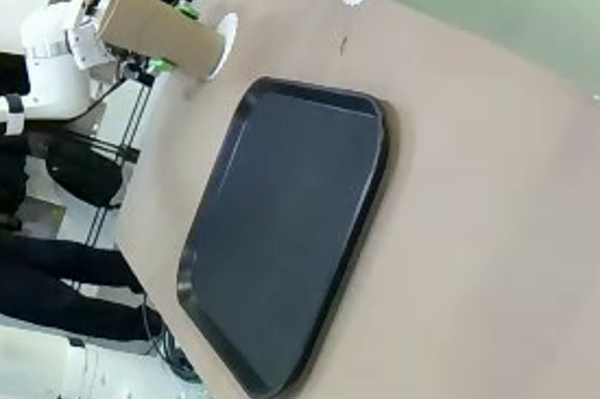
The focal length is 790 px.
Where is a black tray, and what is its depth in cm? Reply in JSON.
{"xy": [302, 160], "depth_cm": 71.2}
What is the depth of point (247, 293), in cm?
74.2
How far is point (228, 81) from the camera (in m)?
0.97
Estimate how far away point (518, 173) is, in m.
0.44
